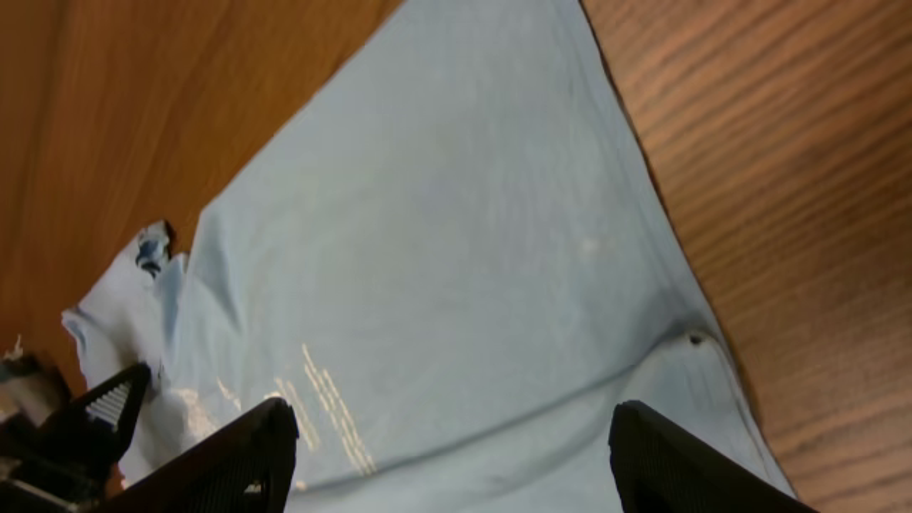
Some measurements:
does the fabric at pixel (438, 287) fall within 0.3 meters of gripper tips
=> Yes.
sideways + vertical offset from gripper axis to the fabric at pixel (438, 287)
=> Left 0.009 meters, down 0.057 meters.
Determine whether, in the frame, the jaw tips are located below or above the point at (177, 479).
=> Above.
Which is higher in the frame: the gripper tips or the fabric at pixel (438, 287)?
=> The fabric at pixel (438, 287).
